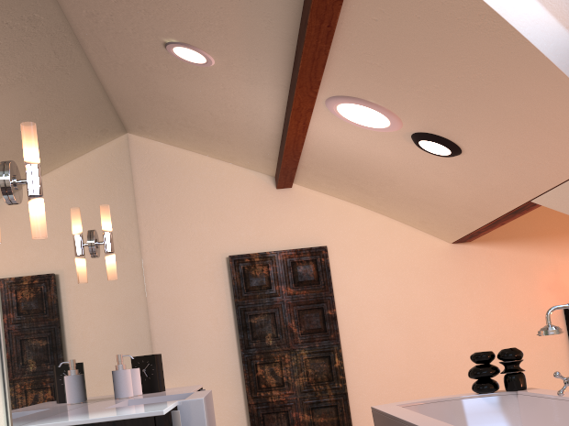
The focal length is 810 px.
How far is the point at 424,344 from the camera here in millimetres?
5274

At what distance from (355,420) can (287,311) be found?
829 millimetres

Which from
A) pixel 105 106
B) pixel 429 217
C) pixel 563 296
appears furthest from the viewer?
pixel 563 296

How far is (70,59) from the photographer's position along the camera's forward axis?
3.60 meters

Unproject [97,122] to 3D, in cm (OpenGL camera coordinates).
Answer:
(-94, 45, -415)

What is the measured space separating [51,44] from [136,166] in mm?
2229

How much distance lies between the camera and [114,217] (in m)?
4.26

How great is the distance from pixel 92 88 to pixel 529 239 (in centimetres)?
302

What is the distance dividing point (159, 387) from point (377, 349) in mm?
2193

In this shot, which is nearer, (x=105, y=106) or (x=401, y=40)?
(x=401, y=40)

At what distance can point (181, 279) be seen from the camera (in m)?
5.28

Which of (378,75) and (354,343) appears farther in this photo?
(354,343)

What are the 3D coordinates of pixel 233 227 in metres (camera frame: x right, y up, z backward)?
(-0.33, -0.10, -5.36)

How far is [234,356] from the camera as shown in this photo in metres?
5.20

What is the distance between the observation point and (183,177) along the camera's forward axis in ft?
17.8

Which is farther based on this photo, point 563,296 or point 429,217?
point 563,296

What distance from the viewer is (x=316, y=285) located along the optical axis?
5245mm

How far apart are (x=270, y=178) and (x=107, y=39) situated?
188cm

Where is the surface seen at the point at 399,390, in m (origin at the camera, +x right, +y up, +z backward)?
(0.75, -1.16, -5.21)

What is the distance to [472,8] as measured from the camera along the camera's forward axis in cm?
249

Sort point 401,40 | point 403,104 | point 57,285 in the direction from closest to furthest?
point 57,285, point 401,40, point 403,104

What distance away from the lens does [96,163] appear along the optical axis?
3924 millimetres

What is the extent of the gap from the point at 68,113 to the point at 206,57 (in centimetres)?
65
